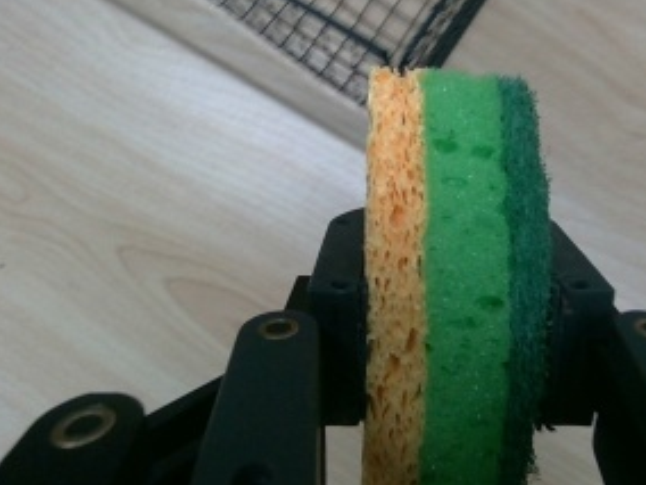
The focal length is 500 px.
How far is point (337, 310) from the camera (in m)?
0.075
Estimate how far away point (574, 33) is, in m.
0.254
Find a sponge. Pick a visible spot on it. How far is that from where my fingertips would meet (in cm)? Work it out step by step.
Where the fingertips would meet: pixel (436, 244), depth ~ 11.2 cm
Sponge: pixel (456, 210), depth ~ 7.3 cm
Ahead = object depth - fingertip depth = 7.3 - 11.2 = -3.9 cm
Right of the fingertips ~ 0.0 cm
Down from the fingertips ~ -0.7 cm
Straight-line distance = sqrt(ahead**2 + right**2 + down**2) = sqrt((-3.9)**2 + 0.0**2 + (-0.7)**2) = 4.0 cm
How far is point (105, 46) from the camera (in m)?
0.251
